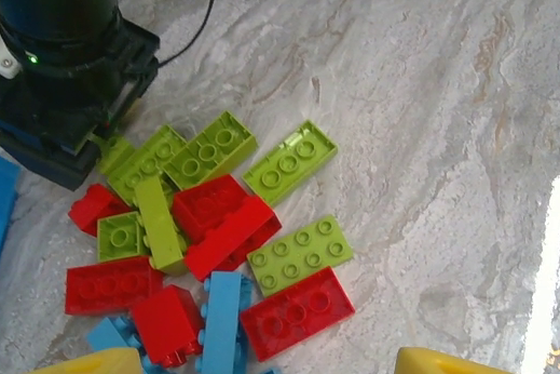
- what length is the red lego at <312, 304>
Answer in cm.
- I'd guess 6.4 centimeters.
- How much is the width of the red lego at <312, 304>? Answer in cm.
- Best guess: 3.2 centimeters.
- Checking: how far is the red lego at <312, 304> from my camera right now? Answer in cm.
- I'd say 25.6 centimeters.
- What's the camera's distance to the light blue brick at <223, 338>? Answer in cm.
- 24.8 centimeters, roughly.
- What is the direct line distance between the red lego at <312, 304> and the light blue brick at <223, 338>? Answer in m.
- The distance is about 0.057 meters.
